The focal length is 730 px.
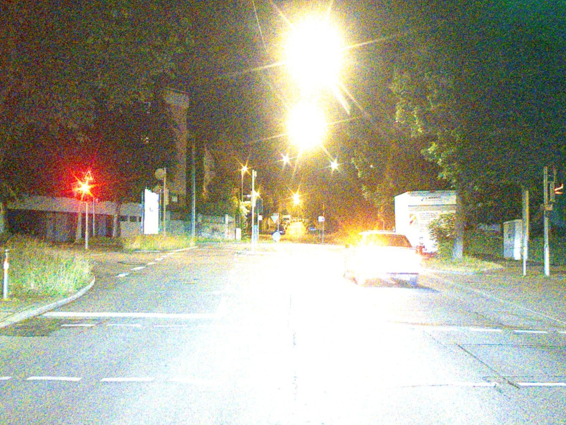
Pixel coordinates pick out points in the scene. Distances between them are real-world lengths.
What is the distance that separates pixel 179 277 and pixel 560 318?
11838mm

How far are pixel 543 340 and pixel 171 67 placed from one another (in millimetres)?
16254

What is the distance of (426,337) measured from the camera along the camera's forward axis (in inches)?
406

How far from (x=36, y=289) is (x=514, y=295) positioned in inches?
416

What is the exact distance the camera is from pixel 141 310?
1337cm

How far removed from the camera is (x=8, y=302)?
531 inches

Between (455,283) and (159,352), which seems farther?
(455,283)

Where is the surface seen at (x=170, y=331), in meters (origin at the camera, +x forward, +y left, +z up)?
(10.80, 1.64, -1.66)

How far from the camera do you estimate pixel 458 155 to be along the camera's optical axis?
26.5 meters

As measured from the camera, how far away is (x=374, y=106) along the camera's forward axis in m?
42.4

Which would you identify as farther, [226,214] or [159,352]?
[226,214]

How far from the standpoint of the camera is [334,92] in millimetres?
45664

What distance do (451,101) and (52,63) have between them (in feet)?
44.2

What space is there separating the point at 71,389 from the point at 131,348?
7.81 feet

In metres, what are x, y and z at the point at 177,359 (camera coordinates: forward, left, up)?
(8.51, 1.22, -1.62)

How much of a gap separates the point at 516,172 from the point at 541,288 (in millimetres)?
8744

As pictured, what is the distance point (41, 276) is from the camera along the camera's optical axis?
1592 cm

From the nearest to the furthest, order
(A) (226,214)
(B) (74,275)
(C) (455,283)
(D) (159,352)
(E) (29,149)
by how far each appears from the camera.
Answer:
(D) (159,352), (B) (74,275), (C) (455,283), (E) (29,149), (A) (226,214)

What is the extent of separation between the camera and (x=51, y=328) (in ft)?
36.5

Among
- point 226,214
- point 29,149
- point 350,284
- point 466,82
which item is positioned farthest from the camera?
point 226,214

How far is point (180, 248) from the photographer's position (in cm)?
4034

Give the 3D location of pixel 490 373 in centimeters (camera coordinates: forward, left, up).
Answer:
(774, -222, -164)
